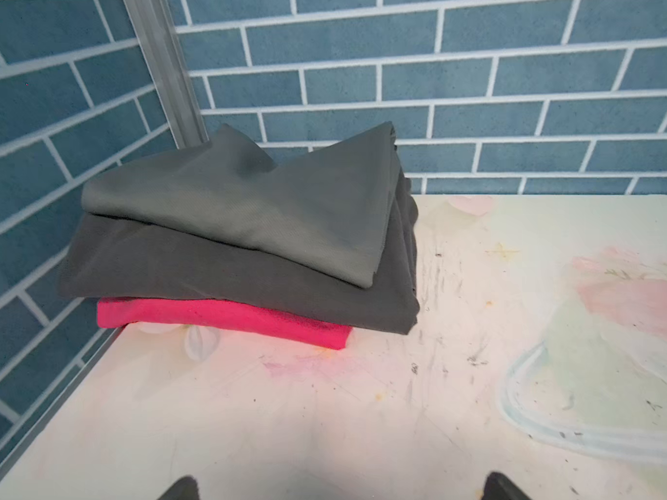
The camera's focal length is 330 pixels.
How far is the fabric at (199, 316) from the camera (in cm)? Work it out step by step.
True span ≈ 21.0 cm
Opposite edges: (97, 307), (349, 331)
Apparent span = √((349 − 97)² + (331 − 307)²) = 253 px
Distance from the camera = focal length × true span / apparent span = 330 × 21.0 / 253 = 27.4 cm
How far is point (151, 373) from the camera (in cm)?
25.0
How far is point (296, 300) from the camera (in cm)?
23.2
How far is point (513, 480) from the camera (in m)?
0.182
